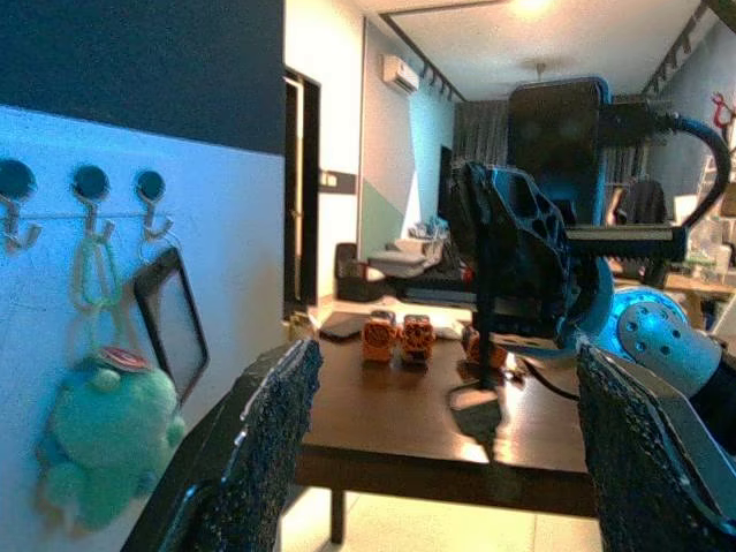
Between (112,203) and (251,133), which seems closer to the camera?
(112,203)

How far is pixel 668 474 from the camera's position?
70 millimetres

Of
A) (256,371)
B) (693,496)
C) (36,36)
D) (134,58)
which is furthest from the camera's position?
(134,58)

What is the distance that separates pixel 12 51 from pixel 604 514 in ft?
0.997

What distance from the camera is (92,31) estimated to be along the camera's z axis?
0.268 meters

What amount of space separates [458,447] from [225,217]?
0.417 meters

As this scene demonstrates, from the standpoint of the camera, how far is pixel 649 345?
0.844 feet

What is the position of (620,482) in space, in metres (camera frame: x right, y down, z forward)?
(0.045, 0.037, 0.083)

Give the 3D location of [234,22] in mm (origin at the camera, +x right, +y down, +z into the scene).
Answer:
(-110, -209, 380)

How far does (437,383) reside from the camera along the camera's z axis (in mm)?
827

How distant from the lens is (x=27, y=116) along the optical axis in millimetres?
233

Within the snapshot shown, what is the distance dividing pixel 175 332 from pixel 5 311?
112 millimetres

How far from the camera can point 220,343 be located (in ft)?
1.233

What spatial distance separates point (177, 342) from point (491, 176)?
25.3 centimetres

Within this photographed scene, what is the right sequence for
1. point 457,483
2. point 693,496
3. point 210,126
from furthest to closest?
point 457,483 → point 210,126 → point 693,496

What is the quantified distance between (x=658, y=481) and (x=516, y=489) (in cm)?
56.1

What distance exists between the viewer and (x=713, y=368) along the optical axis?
0.847 feet

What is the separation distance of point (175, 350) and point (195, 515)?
282 millimetres

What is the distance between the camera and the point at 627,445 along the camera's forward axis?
82mm

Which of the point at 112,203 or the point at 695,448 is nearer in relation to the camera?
the point at 695,448

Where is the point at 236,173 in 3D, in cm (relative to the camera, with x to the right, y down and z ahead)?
(-11.0, -8.6, 38.8)

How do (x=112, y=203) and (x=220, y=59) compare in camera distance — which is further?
(x=220, y=59)

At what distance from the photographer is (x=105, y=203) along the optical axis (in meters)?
0.270
